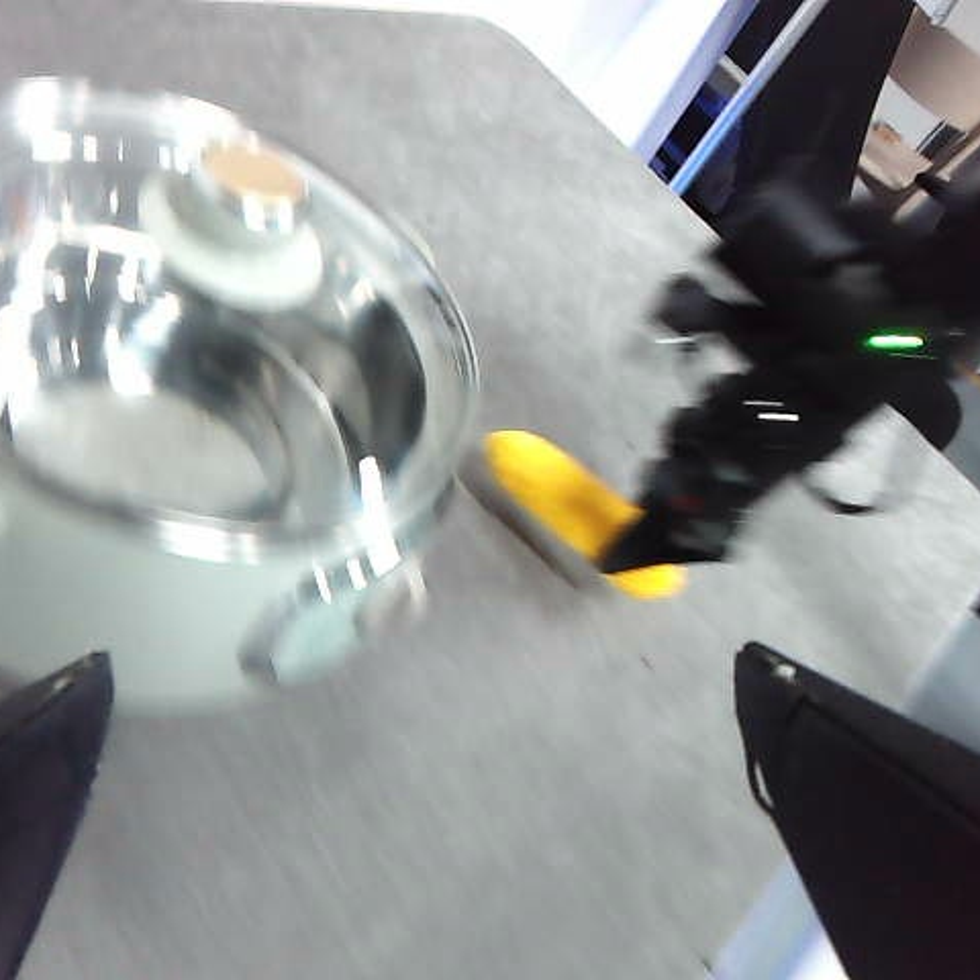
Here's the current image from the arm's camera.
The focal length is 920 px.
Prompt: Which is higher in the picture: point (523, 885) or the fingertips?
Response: The fingertips

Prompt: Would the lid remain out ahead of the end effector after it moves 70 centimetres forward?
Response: Nope

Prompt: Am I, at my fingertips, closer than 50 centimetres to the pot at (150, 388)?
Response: Yep

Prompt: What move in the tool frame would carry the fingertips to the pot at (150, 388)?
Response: Left by 14.6 centimetres / down by 5.0 centimetres / forward by 36.5 centimetres

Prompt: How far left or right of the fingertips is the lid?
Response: Left by 14.1 centimetres

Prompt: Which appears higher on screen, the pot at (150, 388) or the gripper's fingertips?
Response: The pot at (150, 388)

